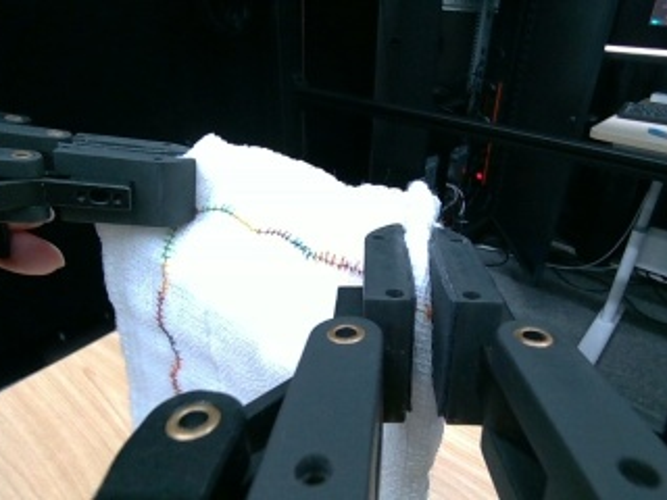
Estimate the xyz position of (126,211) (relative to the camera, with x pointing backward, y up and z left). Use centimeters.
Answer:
(-15.2, 1.2, 6.6)

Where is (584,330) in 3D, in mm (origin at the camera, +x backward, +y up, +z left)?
(-1485, -278, -869)

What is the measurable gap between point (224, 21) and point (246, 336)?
1.35 metres

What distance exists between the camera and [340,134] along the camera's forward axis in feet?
4.85

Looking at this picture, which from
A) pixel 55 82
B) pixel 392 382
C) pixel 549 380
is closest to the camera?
pixel 549 380

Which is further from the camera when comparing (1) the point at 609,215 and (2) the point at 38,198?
(1) the point at 609,215

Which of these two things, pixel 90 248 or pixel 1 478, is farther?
pixel 90 248

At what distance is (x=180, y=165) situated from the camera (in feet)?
0.50

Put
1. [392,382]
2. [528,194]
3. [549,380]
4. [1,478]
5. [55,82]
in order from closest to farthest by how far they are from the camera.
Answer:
[549,380] < [392,382] < [1,478] < [55,82] < [528,194]

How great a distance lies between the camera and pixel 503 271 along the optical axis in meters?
1.83

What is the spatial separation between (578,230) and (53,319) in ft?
6.38

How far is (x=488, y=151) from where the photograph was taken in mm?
1889

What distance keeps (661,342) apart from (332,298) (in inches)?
68.01

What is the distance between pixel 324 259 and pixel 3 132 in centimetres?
11.7

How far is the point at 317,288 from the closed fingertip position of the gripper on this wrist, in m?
0.03

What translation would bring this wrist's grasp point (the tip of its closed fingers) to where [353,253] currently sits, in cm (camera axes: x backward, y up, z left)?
(-1.6, 0.6, 1.4)

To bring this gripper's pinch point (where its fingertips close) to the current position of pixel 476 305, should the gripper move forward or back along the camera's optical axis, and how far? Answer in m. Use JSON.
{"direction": "back", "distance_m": 0.037}

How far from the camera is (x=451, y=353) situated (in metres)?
0.08

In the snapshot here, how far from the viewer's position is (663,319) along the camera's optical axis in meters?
1.52

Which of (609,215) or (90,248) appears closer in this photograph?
(90,248)

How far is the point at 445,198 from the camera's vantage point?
1841mm

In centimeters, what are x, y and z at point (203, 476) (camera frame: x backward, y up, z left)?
(-4.8, -2.3, 1.3)

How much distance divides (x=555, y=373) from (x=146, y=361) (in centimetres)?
14.9

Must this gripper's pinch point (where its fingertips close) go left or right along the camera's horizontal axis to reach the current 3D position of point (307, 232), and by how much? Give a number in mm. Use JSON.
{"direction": "left", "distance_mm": 27}

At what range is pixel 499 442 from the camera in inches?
2.73

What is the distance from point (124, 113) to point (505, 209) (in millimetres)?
1423

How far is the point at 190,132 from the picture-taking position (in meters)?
1.34
